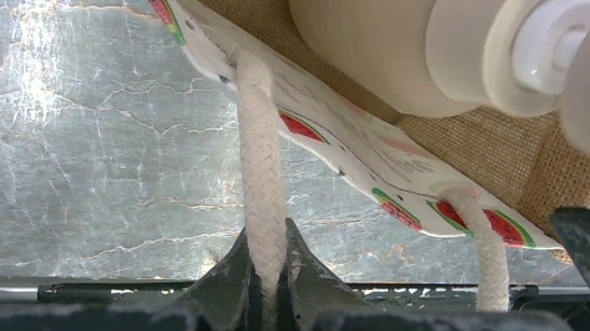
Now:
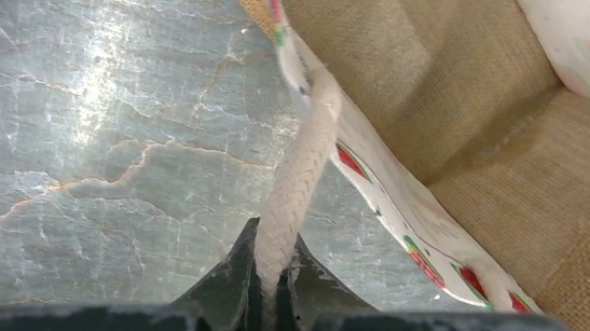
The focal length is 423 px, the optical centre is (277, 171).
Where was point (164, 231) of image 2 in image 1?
[79, 126]
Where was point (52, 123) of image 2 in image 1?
out of view
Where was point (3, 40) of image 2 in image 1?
out of view
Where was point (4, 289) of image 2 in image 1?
out of view
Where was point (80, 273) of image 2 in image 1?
out of view
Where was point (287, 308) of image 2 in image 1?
on the gripper
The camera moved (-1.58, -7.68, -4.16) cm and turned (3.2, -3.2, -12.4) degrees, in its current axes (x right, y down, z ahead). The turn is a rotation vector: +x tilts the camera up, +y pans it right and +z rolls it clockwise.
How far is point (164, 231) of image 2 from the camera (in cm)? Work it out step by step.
Same point in image 1: (79, 126)
Lens distortion: small
Without the rotation = (79, 126) rotated by (-3.2, 3.2, 12.4) degrees = (119, 113)
Parallax in y = 113 - 231 = -118 px
Pixels from centre = 113 - 171 = -58 px
Depth = (focal length * move down - pixels from centre * move ahead) / parallax = (423 * (-7.68) - (-58) * (-4.16)) / (-118) = (-3248.64 - 241.28) / (-118) = -3489.92 / (-118) = 29.6 cm
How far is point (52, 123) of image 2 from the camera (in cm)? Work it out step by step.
Same point in image 1: out of view, so can't triangulate
Depth: about 24.9 cm
